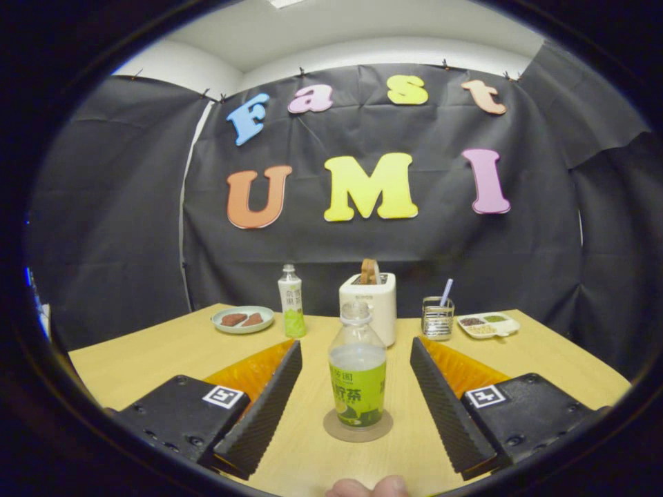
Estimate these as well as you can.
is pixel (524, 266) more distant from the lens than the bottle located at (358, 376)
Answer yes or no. yes
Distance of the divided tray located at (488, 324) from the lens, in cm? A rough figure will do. 44
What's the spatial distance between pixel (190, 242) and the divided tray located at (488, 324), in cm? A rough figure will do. 124
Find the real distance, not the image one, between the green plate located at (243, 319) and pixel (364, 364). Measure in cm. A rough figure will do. 59
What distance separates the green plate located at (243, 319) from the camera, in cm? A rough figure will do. 66
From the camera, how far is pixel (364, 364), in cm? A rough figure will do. 18
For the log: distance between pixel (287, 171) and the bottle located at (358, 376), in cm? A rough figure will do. 83
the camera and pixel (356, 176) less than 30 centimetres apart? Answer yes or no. no
